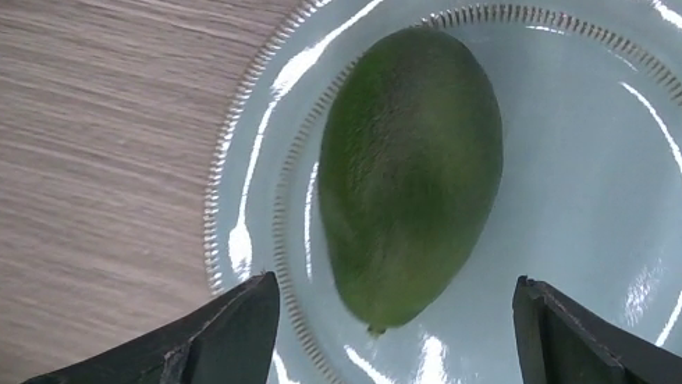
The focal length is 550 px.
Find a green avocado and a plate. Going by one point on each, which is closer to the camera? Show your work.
Green avocado: at (412, 148), depth ≈ 15.5 cm
Plate: at (663, 194), depth ≈ 19.2 cm
Depths: 15.5 < 19.2
Closer: green avocado
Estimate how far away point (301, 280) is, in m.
0.217
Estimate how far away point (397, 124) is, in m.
0.156
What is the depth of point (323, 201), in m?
0.170
